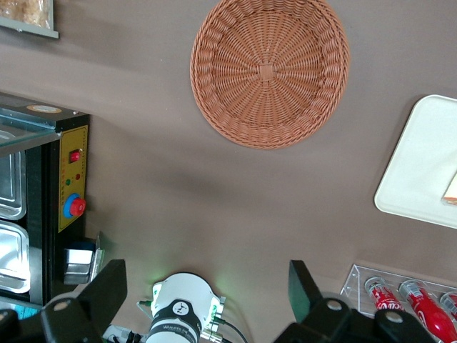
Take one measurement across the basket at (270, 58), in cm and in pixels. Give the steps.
Real size ≈ 29.1 cm
Opposite edges: (191, 74), (347, 74)
Apparent size = 347 - 191 = 156 px
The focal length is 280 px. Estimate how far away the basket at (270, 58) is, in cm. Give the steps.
Distance = focal length × real size / apparent size = 280 × 29.1 / 156 = 52.2 cm
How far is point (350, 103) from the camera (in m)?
0.572
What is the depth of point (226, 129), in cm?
56.6
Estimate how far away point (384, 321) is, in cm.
9.4
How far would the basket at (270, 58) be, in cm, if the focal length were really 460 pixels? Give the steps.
Distance = focal length × real size / apparent size = 460 × 29.1 / 156 = 85.8 cm
